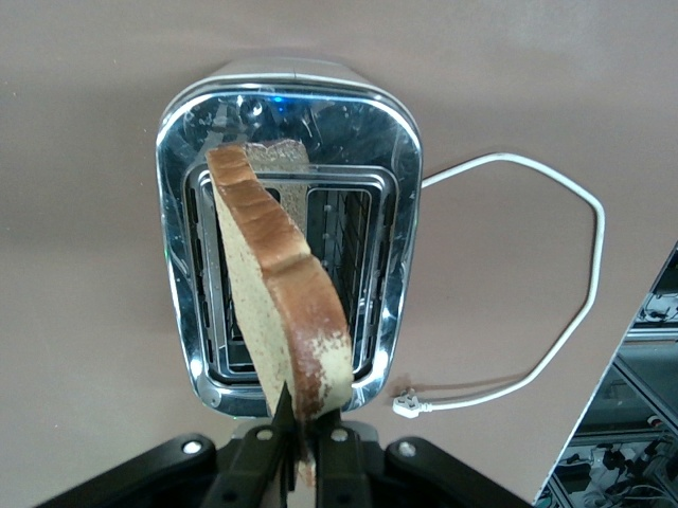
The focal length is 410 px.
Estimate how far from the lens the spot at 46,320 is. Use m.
Close to 0.456m.
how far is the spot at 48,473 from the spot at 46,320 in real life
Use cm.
That's roughly 28.0cm.
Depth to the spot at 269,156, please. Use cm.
Maybe 21.7cm.
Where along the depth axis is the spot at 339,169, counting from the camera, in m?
I'd say 0.225m.
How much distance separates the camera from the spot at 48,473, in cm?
About 57.8cm.
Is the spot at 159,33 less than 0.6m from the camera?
yes
